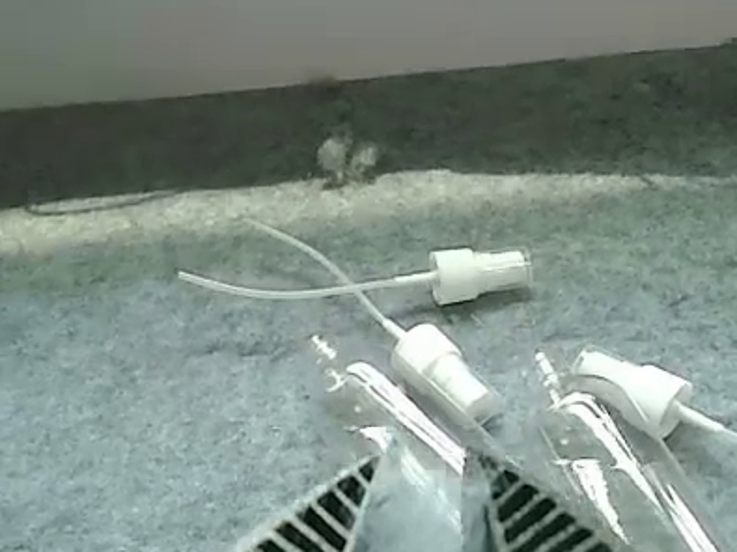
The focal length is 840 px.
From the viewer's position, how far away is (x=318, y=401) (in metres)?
0.33

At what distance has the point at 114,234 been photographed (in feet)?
1.37

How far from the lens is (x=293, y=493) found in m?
0.30

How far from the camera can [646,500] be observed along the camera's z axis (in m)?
0.28

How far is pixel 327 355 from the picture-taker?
34.3 centimetres

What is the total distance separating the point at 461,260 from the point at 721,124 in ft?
0.59

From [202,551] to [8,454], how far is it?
3.66 inches

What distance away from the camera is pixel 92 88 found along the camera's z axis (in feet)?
1.66

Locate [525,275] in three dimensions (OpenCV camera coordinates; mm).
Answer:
(66, -1, 353)

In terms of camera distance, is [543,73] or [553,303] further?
[543,73]

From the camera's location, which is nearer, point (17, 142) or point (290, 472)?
point (290, 472)

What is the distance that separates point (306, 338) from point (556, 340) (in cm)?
10.3

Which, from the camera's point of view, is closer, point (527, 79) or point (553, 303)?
point (553, 303)

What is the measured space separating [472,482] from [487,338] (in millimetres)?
228

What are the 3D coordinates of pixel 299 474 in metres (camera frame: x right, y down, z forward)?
(-0.025, 0.072, 0.302)

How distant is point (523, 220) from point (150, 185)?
0.626ft

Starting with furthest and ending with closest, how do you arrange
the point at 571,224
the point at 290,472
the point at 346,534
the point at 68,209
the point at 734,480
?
the point at 68,209
the point at 571,224
the point at 290,472
the point at 734,480
the point at 346,534

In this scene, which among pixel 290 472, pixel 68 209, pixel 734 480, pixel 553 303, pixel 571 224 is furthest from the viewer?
pixel 68 209

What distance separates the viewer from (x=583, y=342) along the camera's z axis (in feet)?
1.08

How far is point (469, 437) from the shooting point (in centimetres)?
30.4

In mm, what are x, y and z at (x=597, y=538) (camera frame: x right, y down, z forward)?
(28, 32, 100)

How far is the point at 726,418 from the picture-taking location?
0.971ft

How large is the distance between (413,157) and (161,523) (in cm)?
22.5
